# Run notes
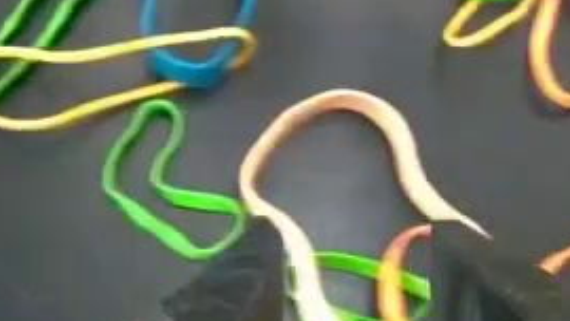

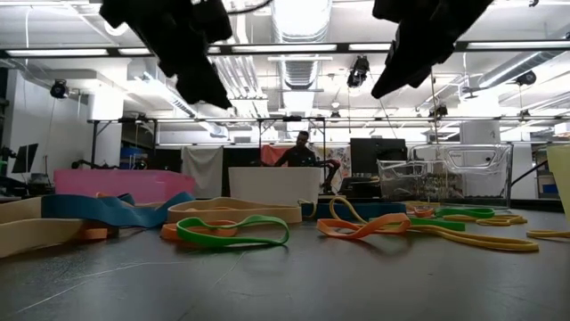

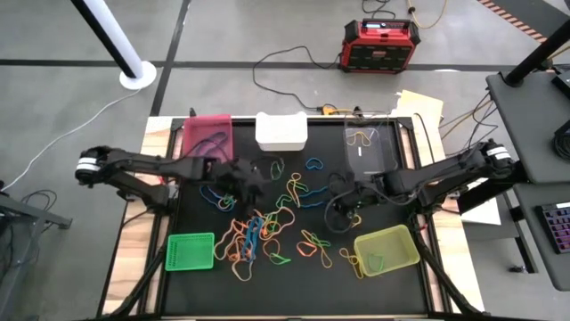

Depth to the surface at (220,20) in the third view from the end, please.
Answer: 28.2 cm
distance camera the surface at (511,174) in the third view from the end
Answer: 27.6 cm
